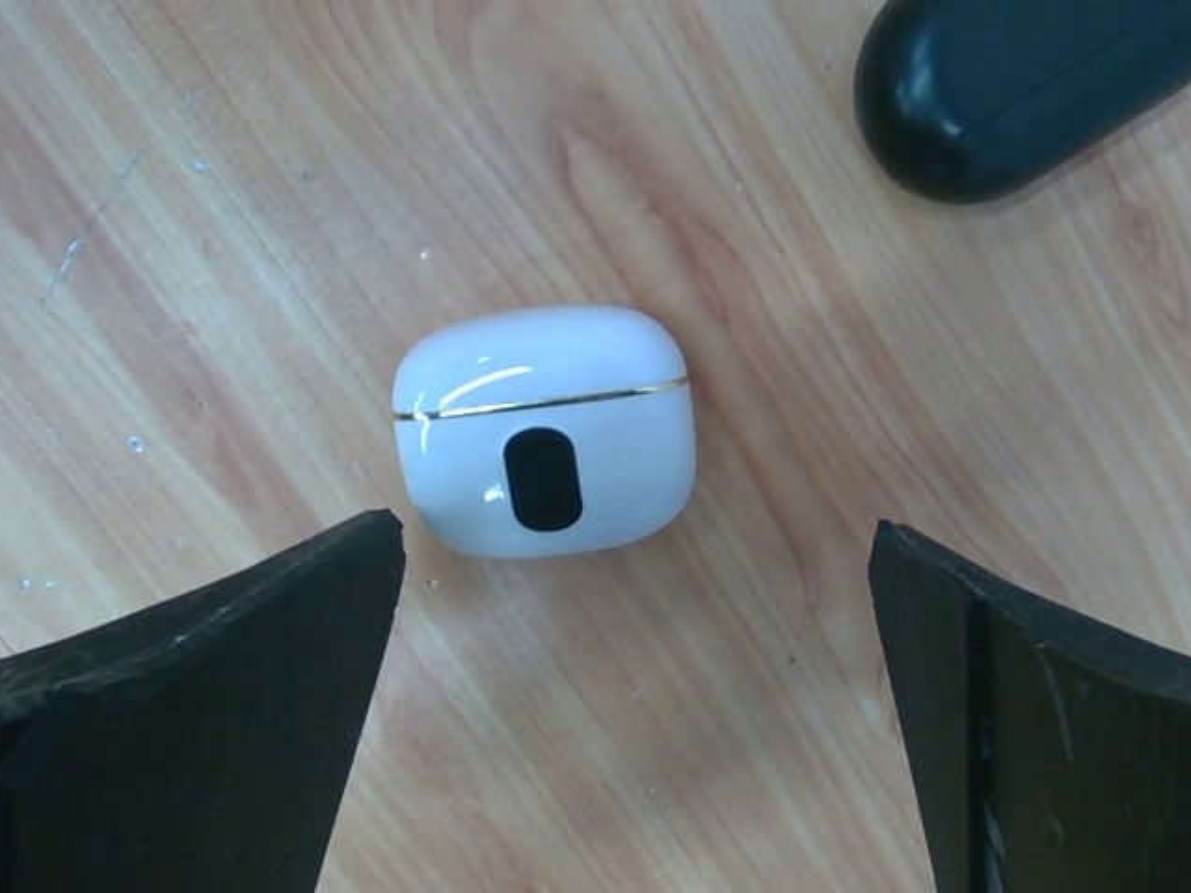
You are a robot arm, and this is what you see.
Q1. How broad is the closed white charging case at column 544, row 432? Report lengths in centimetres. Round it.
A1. The closed white charging case at column 544, row 432: about 5 cm.

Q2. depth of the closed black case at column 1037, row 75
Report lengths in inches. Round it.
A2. Around 5 in.

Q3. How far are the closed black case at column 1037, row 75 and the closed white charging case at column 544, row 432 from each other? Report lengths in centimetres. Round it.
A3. approx 10 cm

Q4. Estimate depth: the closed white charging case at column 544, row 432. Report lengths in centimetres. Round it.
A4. The closed white charging case at column 544, row 432 sits about 14 cm away.

